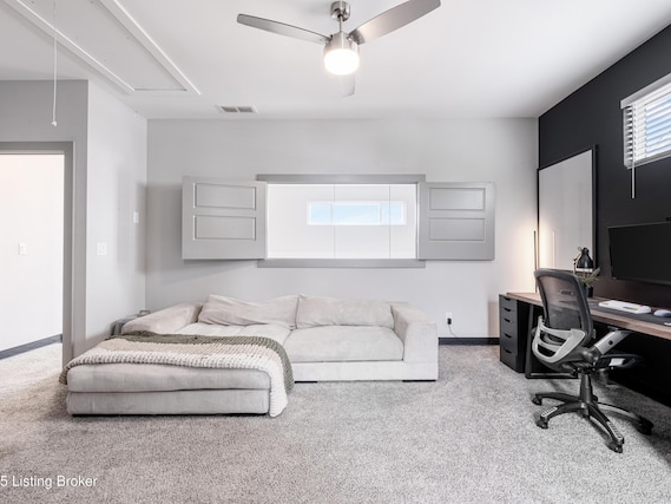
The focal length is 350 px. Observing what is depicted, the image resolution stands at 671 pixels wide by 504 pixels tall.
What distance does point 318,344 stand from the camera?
300cm

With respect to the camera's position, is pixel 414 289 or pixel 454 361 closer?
pixel 454 361

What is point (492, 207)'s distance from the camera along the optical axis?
12.6 feet

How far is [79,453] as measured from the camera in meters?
1.93

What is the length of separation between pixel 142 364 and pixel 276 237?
2.18 metres

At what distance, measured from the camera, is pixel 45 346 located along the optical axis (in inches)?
158

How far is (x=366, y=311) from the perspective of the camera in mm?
3473

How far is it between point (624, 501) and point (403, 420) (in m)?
1.12

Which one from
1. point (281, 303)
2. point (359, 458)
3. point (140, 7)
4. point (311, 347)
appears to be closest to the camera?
point (359, 458)

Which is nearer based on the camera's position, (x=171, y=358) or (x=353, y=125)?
(x=171, y=358)

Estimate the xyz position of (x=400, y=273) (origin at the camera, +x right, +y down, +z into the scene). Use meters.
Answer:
(0.77, 0.25, 4.07)

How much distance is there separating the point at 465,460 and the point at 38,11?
3729 mm

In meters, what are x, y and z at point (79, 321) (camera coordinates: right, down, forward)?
(-2.27, 0.62, 3.13)

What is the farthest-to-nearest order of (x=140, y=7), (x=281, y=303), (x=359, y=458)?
(x=281, y=303) > (x=140, y=7) > (x=359, y=458)

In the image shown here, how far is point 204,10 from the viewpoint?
2248 millimetres

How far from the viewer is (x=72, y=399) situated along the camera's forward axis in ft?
7.59

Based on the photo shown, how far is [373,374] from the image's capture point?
2.93 m

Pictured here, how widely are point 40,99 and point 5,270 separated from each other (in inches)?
74.7

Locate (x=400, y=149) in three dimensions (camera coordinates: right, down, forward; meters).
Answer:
(0.77, -1.21, 4.09)

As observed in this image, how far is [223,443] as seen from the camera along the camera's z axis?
6.64 ft

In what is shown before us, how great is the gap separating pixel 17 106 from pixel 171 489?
11.6 feet

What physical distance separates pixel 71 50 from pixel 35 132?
37.3 inches
